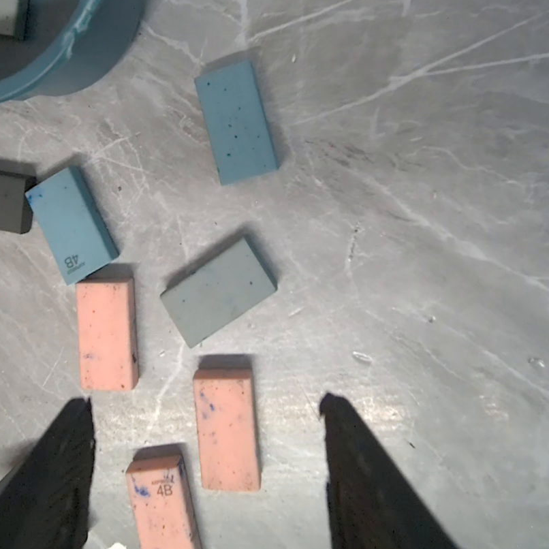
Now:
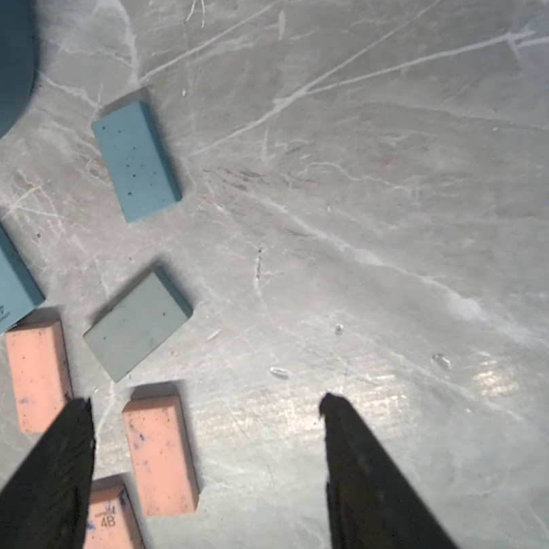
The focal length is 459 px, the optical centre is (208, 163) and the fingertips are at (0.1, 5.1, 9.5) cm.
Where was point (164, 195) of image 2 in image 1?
[265, 160]
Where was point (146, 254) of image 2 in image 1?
[233, 220]
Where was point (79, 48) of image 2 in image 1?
out of view
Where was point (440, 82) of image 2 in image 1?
out of view
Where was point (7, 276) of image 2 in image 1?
[86, 225]
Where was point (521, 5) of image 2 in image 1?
out of view
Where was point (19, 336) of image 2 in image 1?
[91, 288]
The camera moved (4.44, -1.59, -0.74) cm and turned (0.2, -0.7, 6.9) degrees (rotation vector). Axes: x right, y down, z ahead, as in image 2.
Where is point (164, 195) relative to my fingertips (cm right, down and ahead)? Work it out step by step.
In image 1: (265, 160)
Lens distortion: small
Corrected for the turn = (265, 160) rotated by (-0.2, 0.7, -6.9) degrees = (270, 154)
Disparity in x = 270 - 164 = 106 px
Pixels from centre = 270 - 208 = 62 px
Depth = (focal length * move right - pixels from centre * move ahead) / disparity = (459 * 4.44 - 62 * (-0.74)) / 106 = (2037.96 - (-45.88)) / 106 = 2083.84 / 106 = 19.7 cm
Right of the camera = (x - centre x) * depth / focal length = (164 - 208) * 19.7 / 459 = -1.9 cm
Down from the camera = (y - centre y) * depth / focal length = (195 - 163) * 19.7 / 459 = 1.4 cm
From the fingertips = (right, down, depth) - fingertips = (-1.9, 1.4, 19.7) - (0.1, 5.1, 9.5) = (-2.0, -3.7, 10.2) cm
Between the fingers? no
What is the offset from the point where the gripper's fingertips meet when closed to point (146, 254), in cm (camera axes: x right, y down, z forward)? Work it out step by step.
In image 1: (233, 220)
Lens distortion: small
Corrected for the turn = (233, 220) rotated by (-0.2, 0.7, -6.9) degrees = (245, 218)
Disparity in x = 245 - 146 = 99 px
Pixels from centre = 245 - 208 = 37 px
Depth = (focal length * move right - pixels from centre * move ahead) / disparity = (459 * 4.44 - 37 * (-0.74)) / 99 = (2037.96 - (-27.38)) / 99 = 2065.34 / 99 = 20.9 cm
Right of the camera: about -2.8 cm
Down from the camera: about 3.9 cm
From the fingertips = (right, down, depth) - fingertips = (-2.8, 3.9, 20.9) - (0.1, 5.1, 9.5) = (-2.9, -1.2, 11.4) cm
Between the fingers? no
